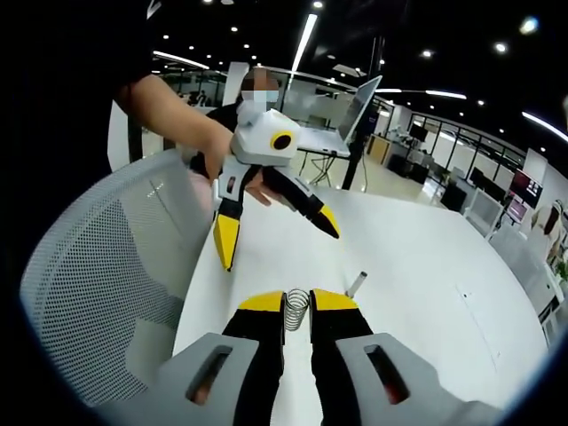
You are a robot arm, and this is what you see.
<question>what is distance of point (x=141, y=187) to the camera
Round it. Write numbers in words.</question>
<answer>eight inches</answer>
<question>what is distance of point (x=283, y=274) to the camera
Round it. Write numbers in words.</question>
<answer>twelve inches</answer>
<question>what is distance of point (x=351, y=288) to the camera
Round it. Write numbers in words.</question>
<answer>ten inches</answer>
<question>what is distance of point (x=325, y=122) to the camera
Round it. Write numbers in words.</question>
<answer>two hundred nine inches</answer>
<question>what is distance of point (x=290, y=142) to the camera
Round it. Write numbers in words.</question>
<answer>eight inches</answer>
<question>what is distance of point (x=253, y=212) to the camera
Round it. Write numbers in words.</question>
<answer>seventeen inches</answer>
<question>Say the depth of point (x=411, y=148). Round it. Write numbers in words.</question>
<answer>one hundred seventy-five inches</answer>
